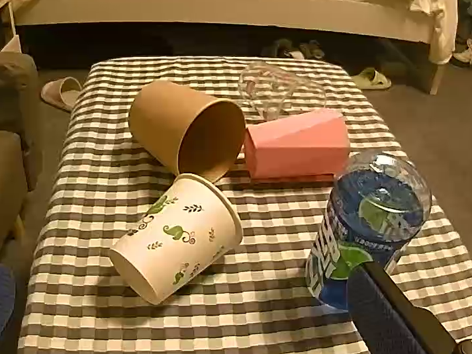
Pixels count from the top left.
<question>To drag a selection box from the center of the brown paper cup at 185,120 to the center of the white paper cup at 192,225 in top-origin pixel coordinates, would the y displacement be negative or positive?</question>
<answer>positive</answer>
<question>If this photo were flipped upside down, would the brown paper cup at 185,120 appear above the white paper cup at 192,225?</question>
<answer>no</answer>
